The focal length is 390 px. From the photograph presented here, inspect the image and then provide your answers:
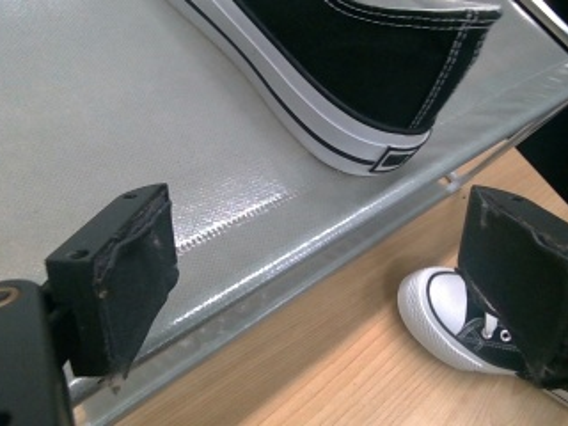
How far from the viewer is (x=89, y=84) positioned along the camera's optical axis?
0.549ft

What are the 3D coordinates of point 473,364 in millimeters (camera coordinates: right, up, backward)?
(167, -134, -334)

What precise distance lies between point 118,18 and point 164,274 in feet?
0.499

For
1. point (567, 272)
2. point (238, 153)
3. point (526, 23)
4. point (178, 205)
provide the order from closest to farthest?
1. point (567, 272)
2. point (178, 205)
3. point (238, 153)
4. point (526, 23)

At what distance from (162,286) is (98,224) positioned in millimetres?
24

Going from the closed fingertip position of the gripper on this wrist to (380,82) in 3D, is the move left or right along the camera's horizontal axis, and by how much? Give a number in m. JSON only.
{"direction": "right", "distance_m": 0.029}

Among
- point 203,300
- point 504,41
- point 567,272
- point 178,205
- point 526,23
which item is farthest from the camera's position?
point 526,23

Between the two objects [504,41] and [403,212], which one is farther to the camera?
[403,212]

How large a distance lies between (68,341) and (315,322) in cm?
29.2

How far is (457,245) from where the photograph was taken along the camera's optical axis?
43.6cm

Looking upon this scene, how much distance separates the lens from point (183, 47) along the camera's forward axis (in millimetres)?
194

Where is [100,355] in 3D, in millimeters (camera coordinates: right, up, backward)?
(-35, -27, -74)

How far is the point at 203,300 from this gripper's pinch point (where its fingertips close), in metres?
0.054

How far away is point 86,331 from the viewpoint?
7.2 cm

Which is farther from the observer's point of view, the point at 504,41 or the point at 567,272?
the point at 504,41

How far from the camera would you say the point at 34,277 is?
0.124m

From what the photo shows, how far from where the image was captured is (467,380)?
361 millimetres

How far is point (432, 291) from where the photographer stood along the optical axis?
0.345 meters

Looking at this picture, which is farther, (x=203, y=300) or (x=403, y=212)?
(x=403, y=212)

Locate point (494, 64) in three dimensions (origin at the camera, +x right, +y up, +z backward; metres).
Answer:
(0.150, 0.106, -0.269)

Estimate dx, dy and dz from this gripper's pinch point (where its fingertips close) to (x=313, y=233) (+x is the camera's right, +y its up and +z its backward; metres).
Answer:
(0.004, -0.013, -0.048)

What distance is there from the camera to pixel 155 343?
0.110m

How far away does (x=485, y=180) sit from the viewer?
50.2cm

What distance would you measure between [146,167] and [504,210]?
0.418 feet

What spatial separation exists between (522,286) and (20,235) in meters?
0.147

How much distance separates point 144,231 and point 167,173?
75mm

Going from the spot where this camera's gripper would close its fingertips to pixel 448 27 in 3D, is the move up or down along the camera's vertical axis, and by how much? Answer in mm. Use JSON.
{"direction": "up", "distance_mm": 59}
